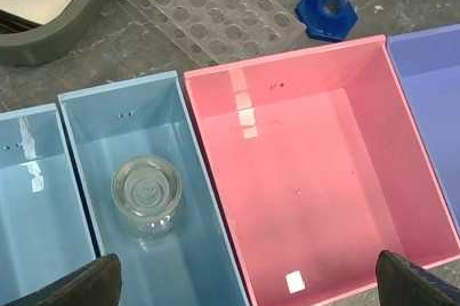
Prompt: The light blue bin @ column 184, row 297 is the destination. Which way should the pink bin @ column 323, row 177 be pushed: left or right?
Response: left

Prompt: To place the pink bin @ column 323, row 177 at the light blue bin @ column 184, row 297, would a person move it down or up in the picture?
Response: down

